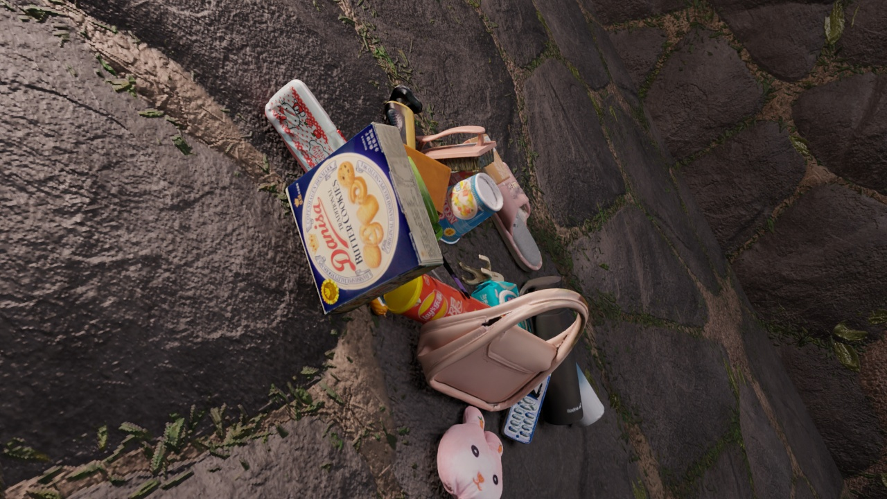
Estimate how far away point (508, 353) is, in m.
0.849
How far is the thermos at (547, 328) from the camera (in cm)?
106.7
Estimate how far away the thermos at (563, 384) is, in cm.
114.7
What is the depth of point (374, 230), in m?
0.761
